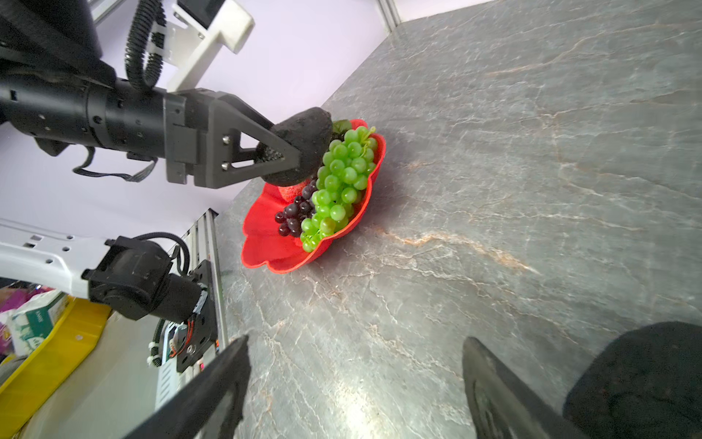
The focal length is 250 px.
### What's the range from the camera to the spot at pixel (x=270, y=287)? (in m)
0.36

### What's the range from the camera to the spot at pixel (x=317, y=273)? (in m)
0.32

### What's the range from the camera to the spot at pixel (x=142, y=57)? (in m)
0.17

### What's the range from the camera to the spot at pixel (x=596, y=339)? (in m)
0.15

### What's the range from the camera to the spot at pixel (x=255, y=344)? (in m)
0.31

